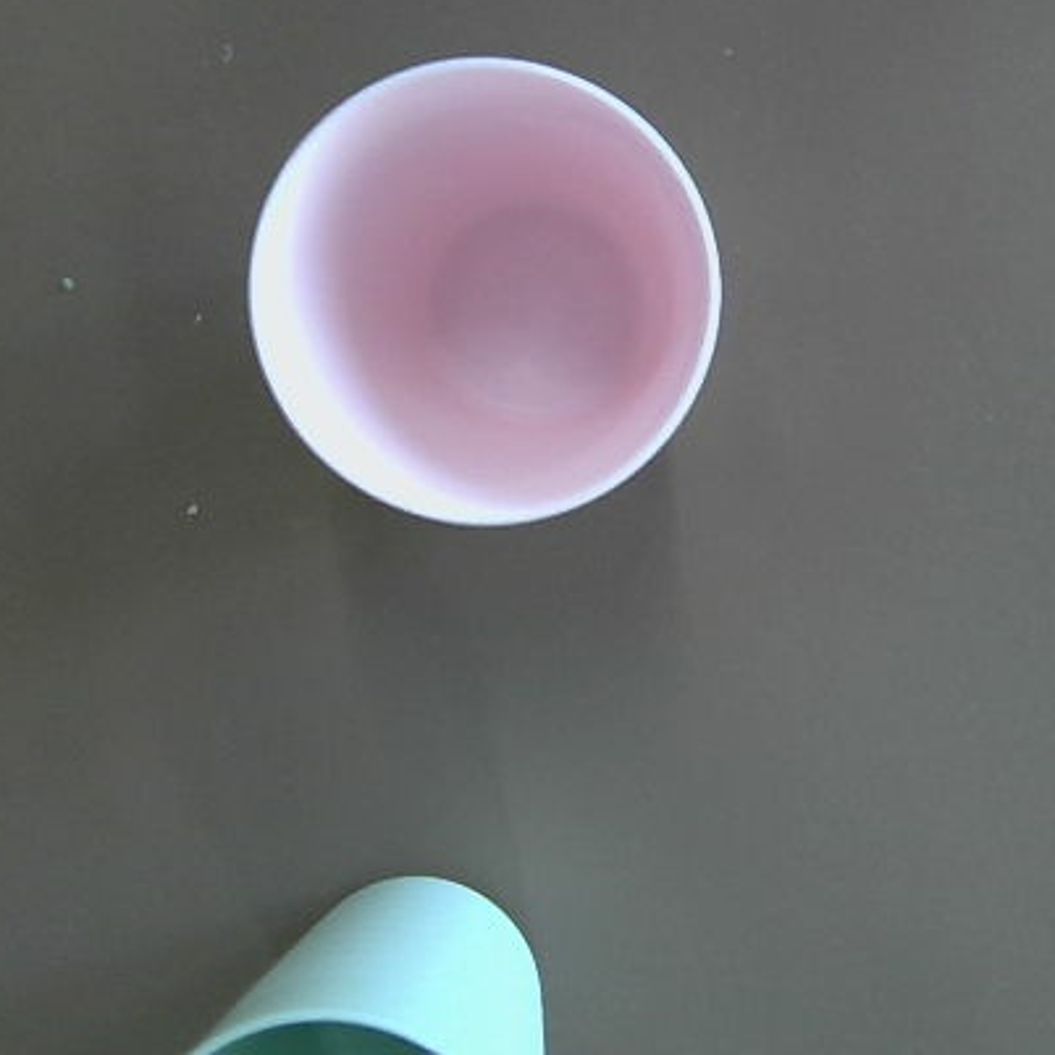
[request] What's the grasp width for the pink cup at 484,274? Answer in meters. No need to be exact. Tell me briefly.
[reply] Looks like 0.08m.
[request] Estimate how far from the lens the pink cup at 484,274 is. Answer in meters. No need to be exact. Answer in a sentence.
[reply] It's 0.28m away.
